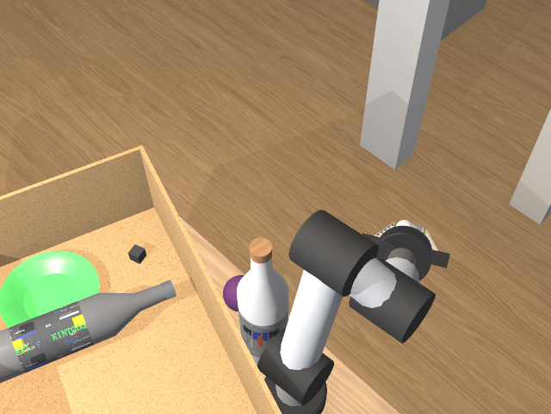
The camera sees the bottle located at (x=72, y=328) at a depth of 1.08 m.
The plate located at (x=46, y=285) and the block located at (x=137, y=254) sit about 0.17 m from each other.
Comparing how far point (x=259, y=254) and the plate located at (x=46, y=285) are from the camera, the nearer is point (x=259, y=254).
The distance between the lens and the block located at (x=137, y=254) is 1.23 m.
